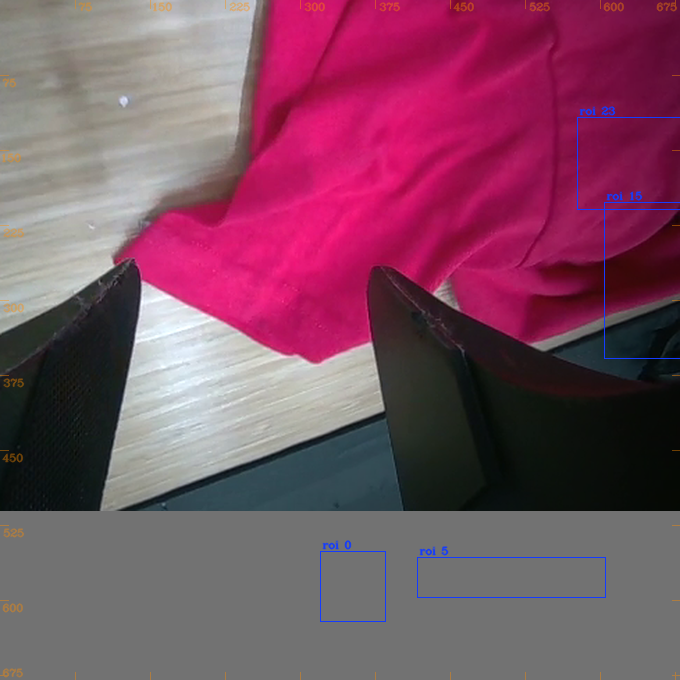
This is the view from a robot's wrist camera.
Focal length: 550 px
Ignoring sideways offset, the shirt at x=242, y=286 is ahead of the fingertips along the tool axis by 0.029 meters.
